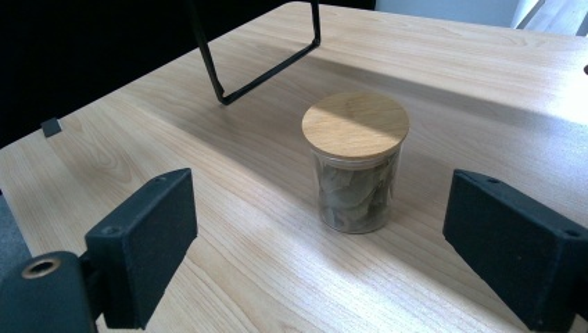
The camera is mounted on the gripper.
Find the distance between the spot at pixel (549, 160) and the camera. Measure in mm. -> 254 millimetres
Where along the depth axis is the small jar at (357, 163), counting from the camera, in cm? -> 17.7 centimetres
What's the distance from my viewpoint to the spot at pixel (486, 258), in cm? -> 8.4 centimetres
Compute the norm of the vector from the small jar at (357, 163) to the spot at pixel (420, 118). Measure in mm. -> 177 millimetres
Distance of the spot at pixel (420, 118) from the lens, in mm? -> 316 millimetres
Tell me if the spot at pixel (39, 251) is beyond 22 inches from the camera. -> no
